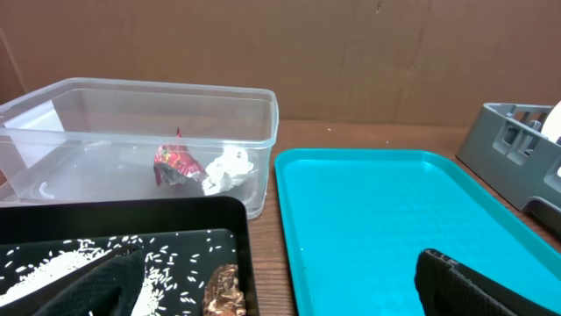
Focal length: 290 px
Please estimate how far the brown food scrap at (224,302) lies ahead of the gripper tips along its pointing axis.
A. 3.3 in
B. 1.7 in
A.
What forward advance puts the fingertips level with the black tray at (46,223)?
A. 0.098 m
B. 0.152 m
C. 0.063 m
B.
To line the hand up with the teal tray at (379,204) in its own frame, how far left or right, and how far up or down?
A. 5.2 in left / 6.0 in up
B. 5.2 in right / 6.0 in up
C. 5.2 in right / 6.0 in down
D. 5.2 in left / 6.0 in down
C.
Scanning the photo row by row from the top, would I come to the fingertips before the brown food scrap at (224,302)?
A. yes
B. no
A.
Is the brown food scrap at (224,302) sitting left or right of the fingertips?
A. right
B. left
B.
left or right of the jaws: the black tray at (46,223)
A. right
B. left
B.
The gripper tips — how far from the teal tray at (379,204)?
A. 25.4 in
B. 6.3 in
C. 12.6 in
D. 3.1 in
C.
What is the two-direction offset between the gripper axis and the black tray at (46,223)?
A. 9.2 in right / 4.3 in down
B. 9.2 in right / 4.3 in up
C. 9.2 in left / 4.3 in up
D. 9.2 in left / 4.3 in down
D.
